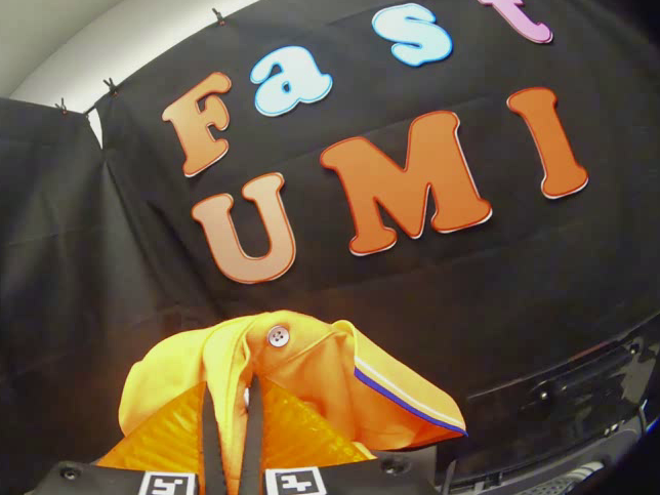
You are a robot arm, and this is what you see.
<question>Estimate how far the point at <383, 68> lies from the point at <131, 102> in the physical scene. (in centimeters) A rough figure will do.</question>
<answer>88 centimeters</answer>
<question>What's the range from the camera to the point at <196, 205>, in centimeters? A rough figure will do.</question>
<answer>92 centimeters</answer>
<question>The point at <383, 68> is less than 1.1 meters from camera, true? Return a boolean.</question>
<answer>true</answer>
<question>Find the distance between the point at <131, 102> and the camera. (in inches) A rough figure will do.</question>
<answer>36 inches</answer>
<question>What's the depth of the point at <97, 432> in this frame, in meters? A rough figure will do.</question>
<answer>0.57 meters</answer>
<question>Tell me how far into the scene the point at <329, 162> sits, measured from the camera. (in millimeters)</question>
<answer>817 millimeters</answer>
